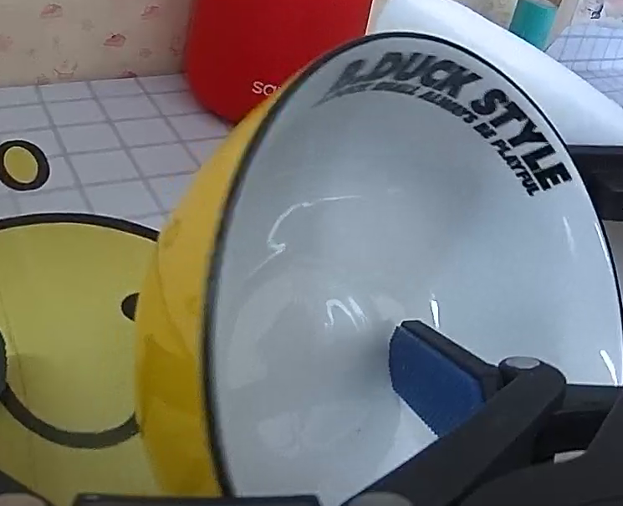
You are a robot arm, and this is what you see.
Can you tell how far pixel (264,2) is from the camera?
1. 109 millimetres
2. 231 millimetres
2
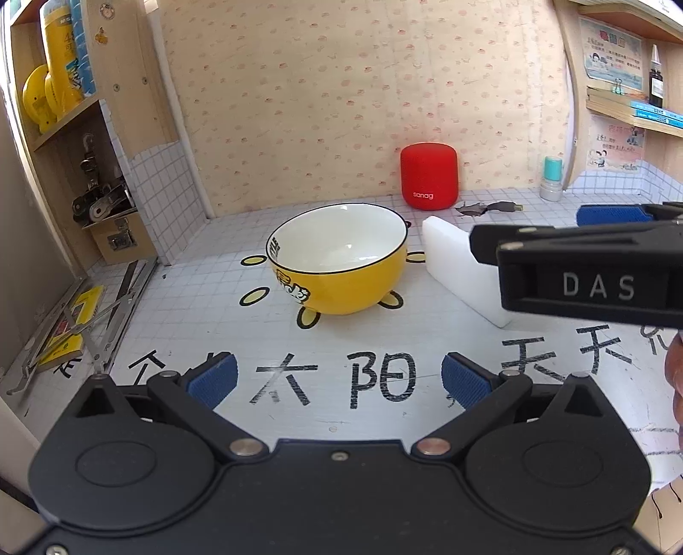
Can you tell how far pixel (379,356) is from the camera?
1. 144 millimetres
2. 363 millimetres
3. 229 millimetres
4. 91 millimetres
3
